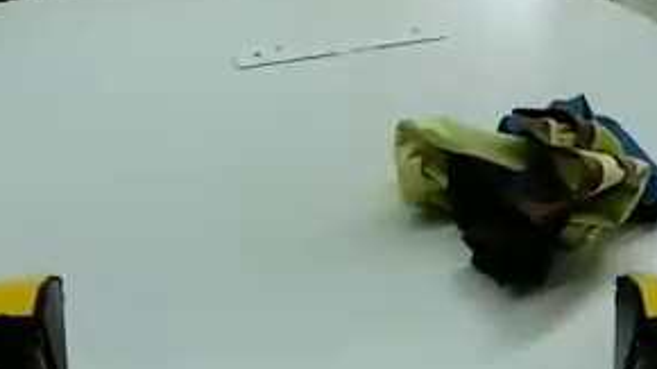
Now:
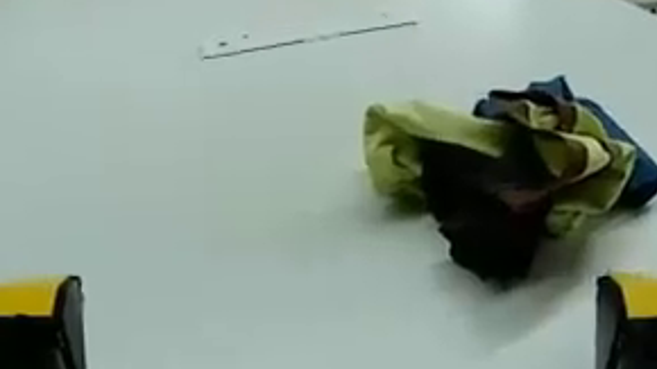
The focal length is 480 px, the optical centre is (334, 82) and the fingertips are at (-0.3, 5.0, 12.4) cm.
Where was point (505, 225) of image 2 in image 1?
[524, 236]
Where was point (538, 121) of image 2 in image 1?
[558, 138]
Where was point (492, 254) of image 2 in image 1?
[510, 263]
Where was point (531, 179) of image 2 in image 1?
[549, 193]
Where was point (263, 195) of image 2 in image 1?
[294, 203]
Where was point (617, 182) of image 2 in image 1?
[631, 197]
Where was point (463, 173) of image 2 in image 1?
[486, 185]
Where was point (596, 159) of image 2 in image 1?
[611, 175]
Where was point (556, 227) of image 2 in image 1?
[571, 239]
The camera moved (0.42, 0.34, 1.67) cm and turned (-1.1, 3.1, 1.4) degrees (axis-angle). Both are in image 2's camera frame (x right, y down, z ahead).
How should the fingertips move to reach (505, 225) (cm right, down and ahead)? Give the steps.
Same point in image 1: (524, 236)
Lens distortion: too large to triangulate
Depth by eye ≈ 25.6 cm
Right of the camera ≈ 9.9 cm
Down from the camera ≈ 8.3 cm
From the fingertips = (right, down, depth) − fingertips = (9.9, 8.3, 25.6) − (-0.3, 5.0, 12.4) = (10.2, 3.3, 13.2) cm
Between the fingers? no
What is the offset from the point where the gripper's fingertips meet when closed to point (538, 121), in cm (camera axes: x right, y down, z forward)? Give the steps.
Same point in image 1: (558, 138)
Lens distortion: too large to triangulate
Depth by eye ≈ 28.7 cm
Right of the camera ≈ 13.0 cm
Down from the camera ≈ 2.5 cm
From the fingertips = (right, down, depth) − fingertips = (13.0, 2.5, 28.7) − (-0.3, 5.0, 12.4) = (13.3, -2.5, 16.3) cm
Between the fingers? no
